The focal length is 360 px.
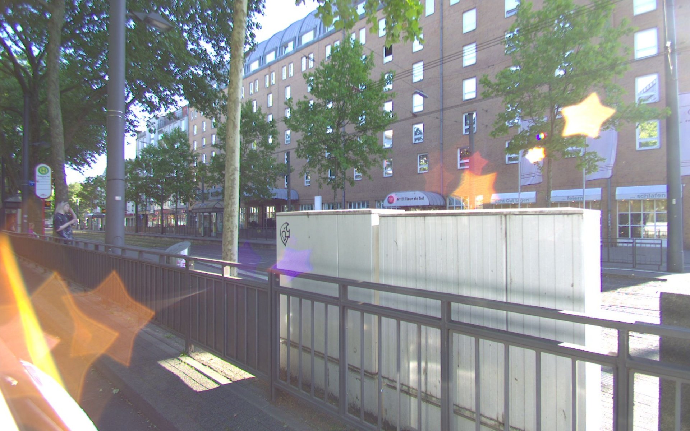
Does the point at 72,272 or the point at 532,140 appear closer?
the point at 72,272

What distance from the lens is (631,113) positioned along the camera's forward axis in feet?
39.1

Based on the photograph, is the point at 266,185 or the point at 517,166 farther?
the point at 266,185

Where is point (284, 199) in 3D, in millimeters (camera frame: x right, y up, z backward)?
(-3850, 984, -25007)

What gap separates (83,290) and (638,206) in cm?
2814

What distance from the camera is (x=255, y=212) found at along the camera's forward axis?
167 feet

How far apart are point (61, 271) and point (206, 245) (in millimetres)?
19750

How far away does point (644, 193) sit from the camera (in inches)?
848

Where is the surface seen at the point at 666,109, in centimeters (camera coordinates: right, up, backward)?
(1044, 325, -1144)

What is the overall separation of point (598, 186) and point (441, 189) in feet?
36.2

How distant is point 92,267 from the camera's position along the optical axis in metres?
6.12

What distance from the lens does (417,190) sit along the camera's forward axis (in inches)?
1290

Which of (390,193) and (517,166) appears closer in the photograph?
(517,166)

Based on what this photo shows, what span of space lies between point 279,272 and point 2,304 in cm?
666

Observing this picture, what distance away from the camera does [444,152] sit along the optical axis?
30852 millimetres

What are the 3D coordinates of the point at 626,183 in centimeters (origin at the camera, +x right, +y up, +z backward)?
(1797, 187, -2245)

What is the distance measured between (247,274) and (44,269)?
516cm

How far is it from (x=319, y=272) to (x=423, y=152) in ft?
76.7

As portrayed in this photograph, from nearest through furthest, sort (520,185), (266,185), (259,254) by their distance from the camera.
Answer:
(259,254), (520,185), (266,185)

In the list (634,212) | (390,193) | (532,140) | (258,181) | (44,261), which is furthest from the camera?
(390,193)

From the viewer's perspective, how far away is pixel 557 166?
24970 mm

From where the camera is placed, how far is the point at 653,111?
11119 mm

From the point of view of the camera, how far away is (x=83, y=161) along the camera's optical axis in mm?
38001
